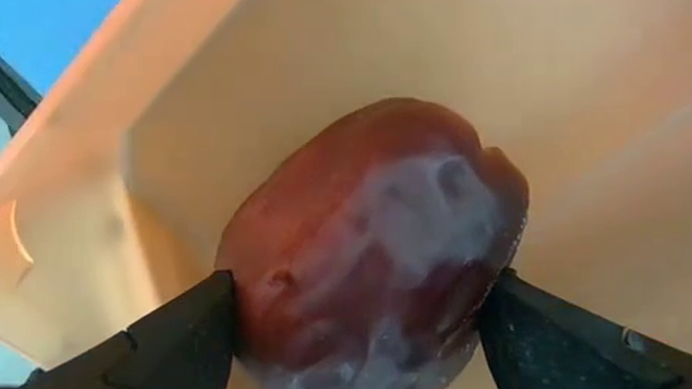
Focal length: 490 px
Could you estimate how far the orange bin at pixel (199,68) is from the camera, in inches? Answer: Estimated at 5.5 in.
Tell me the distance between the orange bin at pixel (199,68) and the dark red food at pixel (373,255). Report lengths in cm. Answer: About 8.4 cm.
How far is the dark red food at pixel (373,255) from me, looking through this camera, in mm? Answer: Looks like 93 mm.
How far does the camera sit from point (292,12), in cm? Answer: The camera is 14.0 cm from point (292,12).
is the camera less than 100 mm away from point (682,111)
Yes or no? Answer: No.
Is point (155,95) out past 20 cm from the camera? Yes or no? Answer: No.
